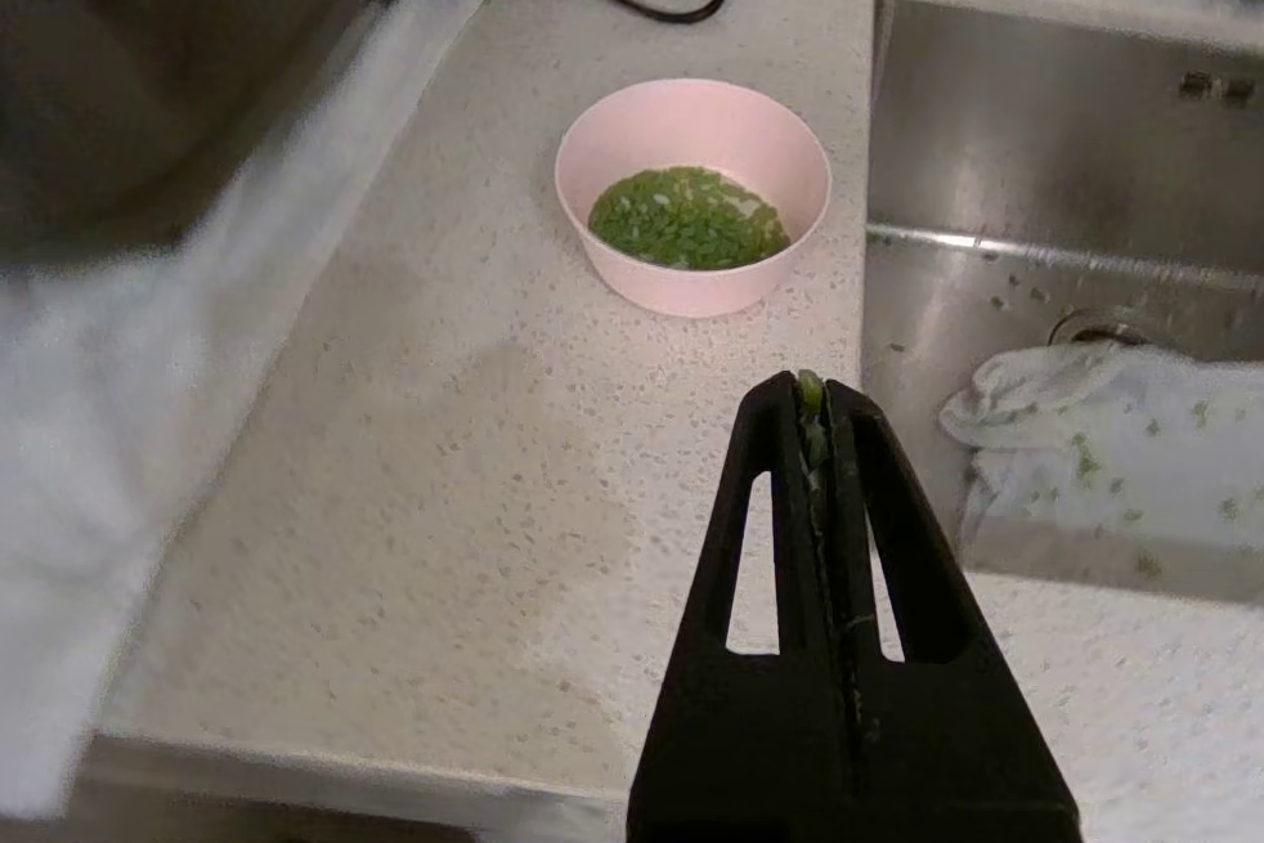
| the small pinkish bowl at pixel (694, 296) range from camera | 34 cm |
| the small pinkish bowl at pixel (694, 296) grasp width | 12 cm |
